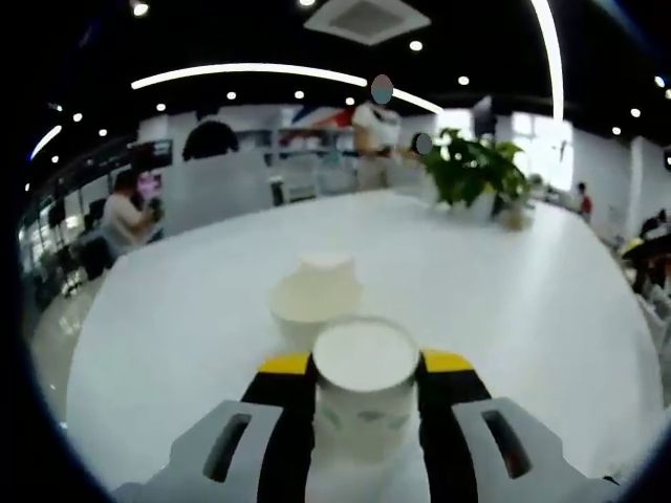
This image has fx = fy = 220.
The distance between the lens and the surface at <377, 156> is 135.0 centimetres.
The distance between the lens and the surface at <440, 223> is 61.5 centimetres.
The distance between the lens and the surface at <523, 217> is 56.7 centimetres.
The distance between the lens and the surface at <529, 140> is 344.6 centimetres.
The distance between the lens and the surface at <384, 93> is 123.0 centimetres.
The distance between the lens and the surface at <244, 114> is 367.8 centimetres.
